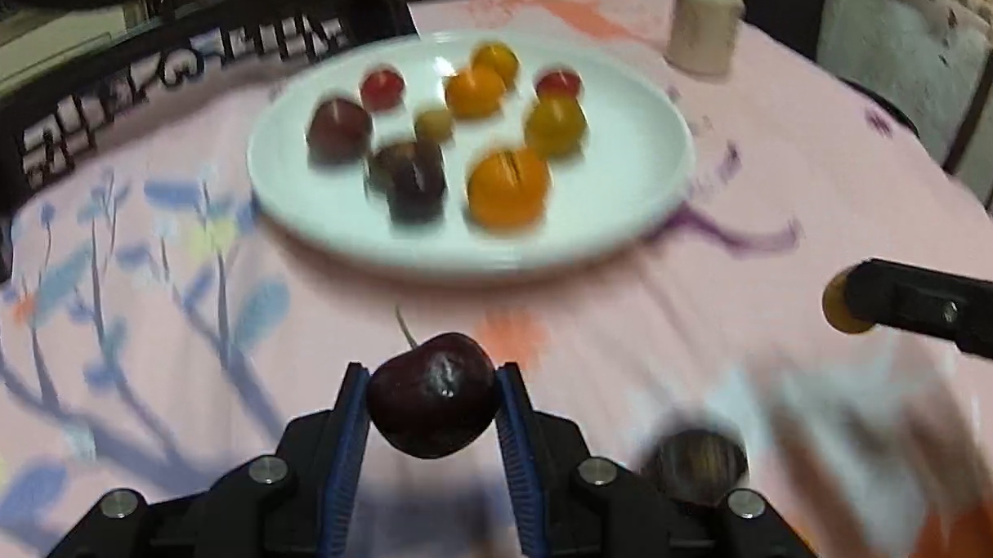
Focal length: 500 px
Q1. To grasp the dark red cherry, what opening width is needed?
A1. 31 mm

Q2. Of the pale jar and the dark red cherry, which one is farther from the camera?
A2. the pale jar

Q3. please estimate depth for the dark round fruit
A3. 139 mm, roughly.

